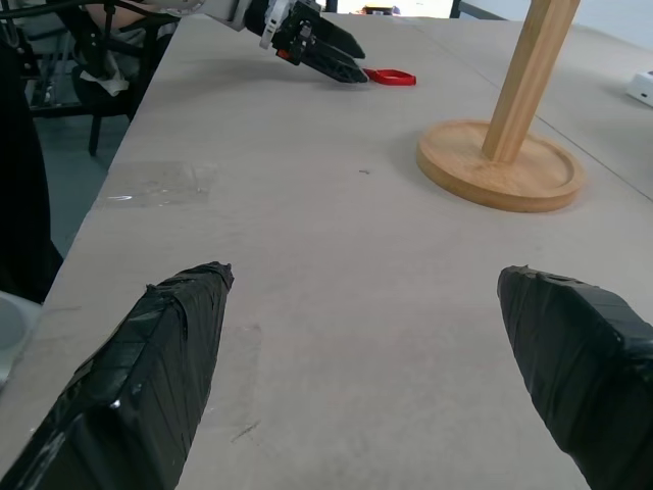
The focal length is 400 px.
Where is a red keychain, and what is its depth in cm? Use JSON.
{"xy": [386, 77], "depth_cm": 44.7}
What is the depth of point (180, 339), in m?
0.071
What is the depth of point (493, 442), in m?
0.150
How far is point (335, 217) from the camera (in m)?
0.255
